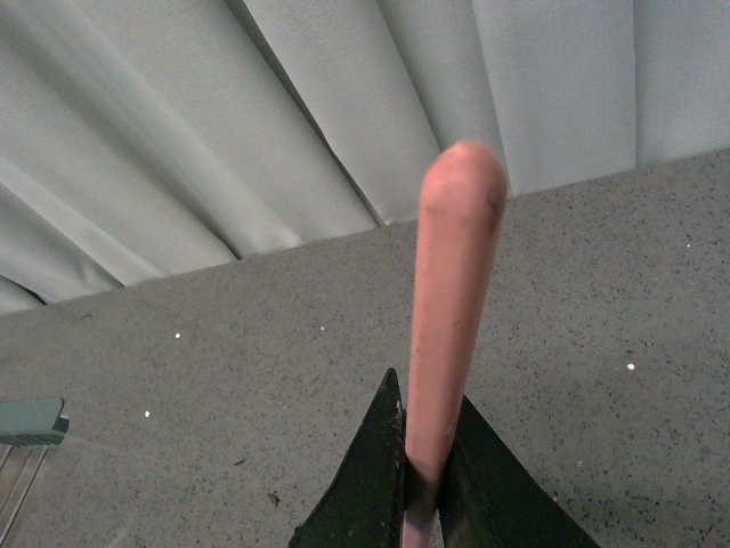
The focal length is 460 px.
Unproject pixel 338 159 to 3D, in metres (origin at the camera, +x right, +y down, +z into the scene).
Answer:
(-0.023, -0.105, 0.395)

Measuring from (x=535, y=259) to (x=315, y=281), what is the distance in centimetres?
20.8

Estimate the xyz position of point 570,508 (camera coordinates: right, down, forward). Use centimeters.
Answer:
(11.8, 13.1, 25.8)

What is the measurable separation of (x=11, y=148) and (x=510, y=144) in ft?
1.410

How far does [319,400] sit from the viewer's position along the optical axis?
374mm

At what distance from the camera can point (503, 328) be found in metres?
0.338

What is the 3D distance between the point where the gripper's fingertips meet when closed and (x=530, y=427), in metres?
0.227

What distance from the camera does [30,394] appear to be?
1.857ft

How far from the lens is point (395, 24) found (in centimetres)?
31.0

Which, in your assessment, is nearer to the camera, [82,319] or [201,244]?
[201,244]

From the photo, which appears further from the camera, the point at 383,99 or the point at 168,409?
the point at 168,409

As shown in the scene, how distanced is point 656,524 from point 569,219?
21.8cm

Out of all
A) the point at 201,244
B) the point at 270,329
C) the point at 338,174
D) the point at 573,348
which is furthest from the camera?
the point at 201,244

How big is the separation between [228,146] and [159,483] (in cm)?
30.0

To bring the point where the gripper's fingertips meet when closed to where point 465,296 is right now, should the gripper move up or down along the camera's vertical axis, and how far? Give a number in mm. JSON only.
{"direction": "up", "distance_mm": 20}

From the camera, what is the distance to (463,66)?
32.2 cm

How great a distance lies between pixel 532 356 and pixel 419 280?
287 mm

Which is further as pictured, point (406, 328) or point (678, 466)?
point (406, 328)

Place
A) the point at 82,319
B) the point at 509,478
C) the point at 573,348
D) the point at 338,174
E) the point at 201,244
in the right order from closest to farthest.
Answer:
the point at 509,478 → the point at 573,348 → the point at 338,174 → the point at 201,244 → the point at 82,319

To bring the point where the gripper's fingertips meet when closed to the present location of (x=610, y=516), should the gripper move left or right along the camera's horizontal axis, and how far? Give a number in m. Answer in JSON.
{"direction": "right", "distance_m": 0.128}

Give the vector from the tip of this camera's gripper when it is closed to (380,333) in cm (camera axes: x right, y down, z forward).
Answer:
(0.5, 2.3, 28.4)

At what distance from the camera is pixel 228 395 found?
420mm

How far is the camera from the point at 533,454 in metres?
0.282

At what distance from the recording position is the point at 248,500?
35.1cm

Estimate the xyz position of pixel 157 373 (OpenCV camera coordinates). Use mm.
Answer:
(-221, 100, 481)

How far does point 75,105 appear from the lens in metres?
0.392
